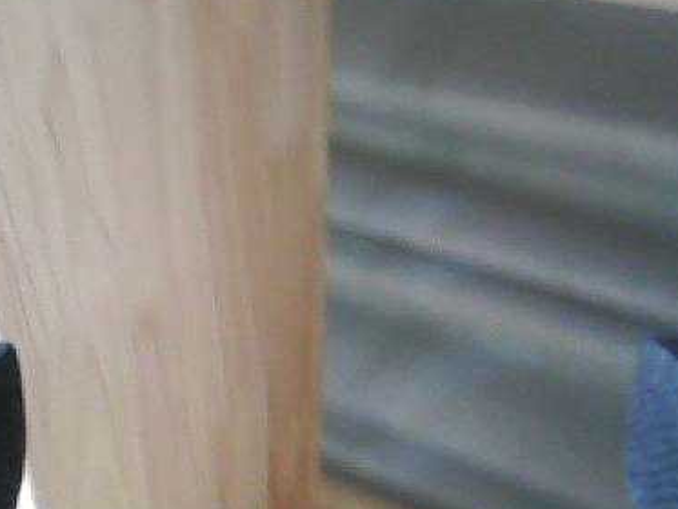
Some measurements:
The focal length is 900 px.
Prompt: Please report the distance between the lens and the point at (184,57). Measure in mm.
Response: 410 millimeters

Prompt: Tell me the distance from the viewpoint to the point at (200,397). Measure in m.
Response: 0.530 meters

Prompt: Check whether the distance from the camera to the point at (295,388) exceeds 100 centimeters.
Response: no

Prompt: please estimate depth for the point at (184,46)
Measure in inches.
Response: 16.0 inches

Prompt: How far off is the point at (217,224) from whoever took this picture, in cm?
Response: 49.2 centimeters

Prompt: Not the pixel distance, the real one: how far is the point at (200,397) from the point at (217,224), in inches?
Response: 4.2 inches

